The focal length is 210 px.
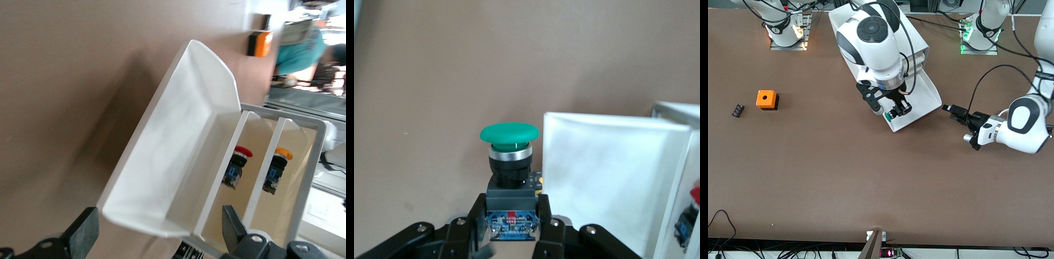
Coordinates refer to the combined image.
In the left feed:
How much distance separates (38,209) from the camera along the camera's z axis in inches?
10.35

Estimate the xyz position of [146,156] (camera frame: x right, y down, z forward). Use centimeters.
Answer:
(-4.2, 3.7, 31.5)

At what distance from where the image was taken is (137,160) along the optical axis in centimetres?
30.1

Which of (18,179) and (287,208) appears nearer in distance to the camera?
(18,179)

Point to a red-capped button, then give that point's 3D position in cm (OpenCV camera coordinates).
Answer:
(241, 156), at (12.4, 4.6, 39.4)

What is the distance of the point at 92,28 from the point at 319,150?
38.9 cm

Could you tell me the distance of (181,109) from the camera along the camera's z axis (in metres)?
0.361

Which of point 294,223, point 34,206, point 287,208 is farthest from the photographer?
point 287,208

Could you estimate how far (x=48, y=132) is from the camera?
24.5cm

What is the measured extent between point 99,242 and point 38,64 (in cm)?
32.6

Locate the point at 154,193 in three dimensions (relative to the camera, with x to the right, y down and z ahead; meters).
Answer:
(-0.034, 0.102, 0.345)

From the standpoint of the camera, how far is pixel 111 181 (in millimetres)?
239

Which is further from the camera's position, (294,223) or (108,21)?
(294,223)

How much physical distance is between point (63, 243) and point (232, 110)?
1.255 feet

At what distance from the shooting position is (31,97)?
0.714 feet

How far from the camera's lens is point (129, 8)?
28.8 centimetres

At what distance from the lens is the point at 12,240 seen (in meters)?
0.248

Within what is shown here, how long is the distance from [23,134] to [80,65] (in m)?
0.100
